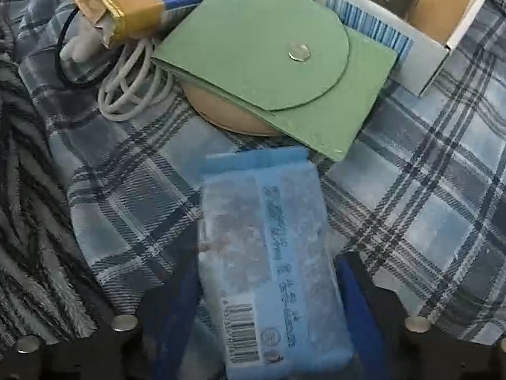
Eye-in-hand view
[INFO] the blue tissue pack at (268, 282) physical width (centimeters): 4
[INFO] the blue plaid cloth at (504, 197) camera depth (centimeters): 14
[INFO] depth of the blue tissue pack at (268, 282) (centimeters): 10
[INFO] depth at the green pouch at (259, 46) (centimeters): 14
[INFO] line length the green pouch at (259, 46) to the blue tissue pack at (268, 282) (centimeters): 10
